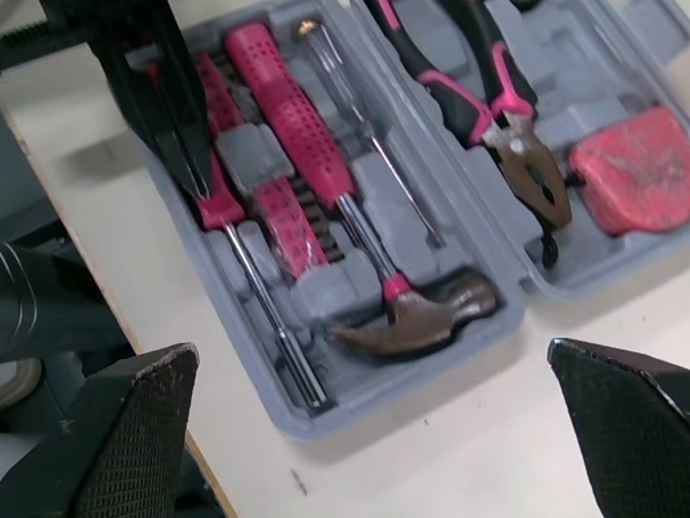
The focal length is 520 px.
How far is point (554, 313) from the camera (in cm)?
23.7
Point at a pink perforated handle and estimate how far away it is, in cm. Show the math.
Location: (299, 130)
Endpoints: (270, 125), (308, 102)
Size in pixels = √((308 − 270)² + (125 − 102)²) = 44 px
Actual size ≈ 2.2 cm
Distance from the camera = focal length × actual size ÷ size in pixels = 520 × 2.2 ÷ 44 = 26.0 cm
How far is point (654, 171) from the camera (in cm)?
24.0
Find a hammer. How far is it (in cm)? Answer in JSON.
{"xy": [424, 323], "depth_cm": 22.1}
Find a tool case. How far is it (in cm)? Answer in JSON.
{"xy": [591, 57], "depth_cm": 27.0}
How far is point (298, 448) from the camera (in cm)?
21.9
